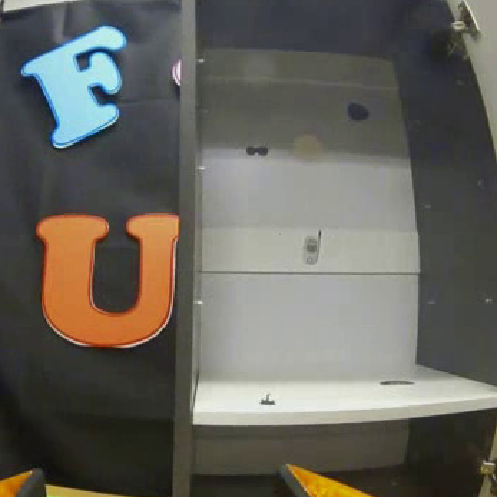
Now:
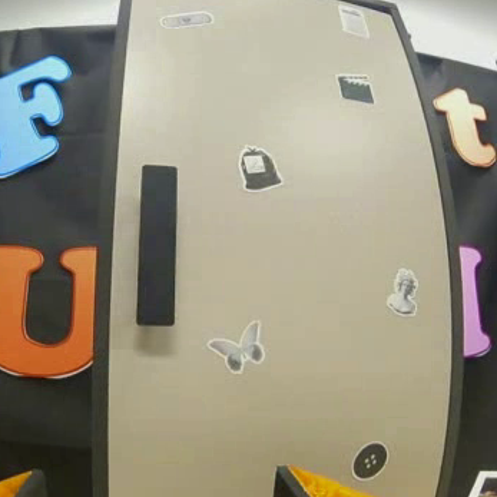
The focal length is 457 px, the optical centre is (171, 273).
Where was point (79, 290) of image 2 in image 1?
[146, 257]
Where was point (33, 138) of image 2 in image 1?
[92, 107]
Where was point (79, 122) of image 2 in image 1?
[138, 89]
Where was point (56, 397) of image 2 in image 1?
[128, 366]
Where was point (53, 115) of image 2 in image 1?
[111, 83]
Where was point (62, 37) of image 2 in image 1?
[113, 8]
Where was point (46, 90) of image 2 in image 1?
[102, 59]
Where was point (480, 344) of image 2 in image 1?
out of view
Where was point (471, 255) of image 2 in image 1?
out of view
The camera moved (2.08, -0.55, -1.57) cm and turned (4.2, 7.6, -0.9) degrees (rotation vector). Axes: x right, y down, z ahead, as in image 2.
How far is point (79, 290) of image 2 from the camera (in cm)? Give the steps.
Same point in image 1: (146, 257)
Lens distortion: small
Corrected for the turn = (146, 257) rotated by (-4.2, -7.6, 0.9) degrees = (84, 290)
Shift in x = 84 − 79 = 5 px, too small to triangulate
Estimated depth ≈ 90.0 cm
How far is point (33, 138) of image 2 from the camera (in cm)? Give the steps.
Same point in image 1: (92, 107)
Lens distortion: too large to triangulate
Estimated depth ≈ 99.6 cm
